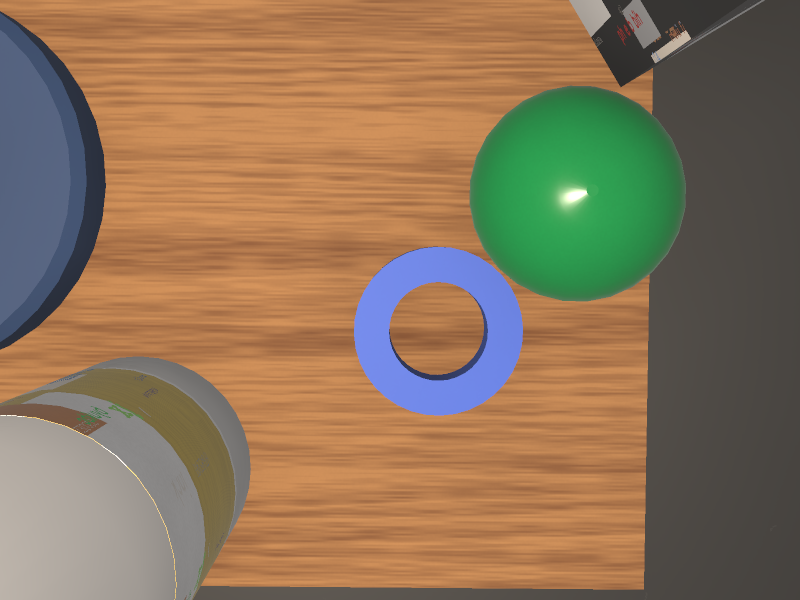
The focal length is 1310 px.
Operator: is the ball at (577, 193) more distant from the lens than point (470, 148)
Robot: no
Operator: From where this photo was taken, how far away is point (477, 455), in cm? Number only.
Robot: 44.5
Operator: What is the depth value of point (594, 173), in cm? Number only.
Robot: 37.4
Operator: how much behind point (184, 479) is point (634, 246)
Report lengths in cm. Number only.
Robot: 5.2
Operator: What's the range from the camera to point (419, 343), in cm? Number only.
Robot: 44.3
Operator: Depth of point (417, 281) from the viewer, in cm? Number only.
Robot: 42.3
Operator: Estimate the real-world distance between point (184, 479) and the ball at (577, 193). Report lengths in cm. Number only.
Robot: 13.7
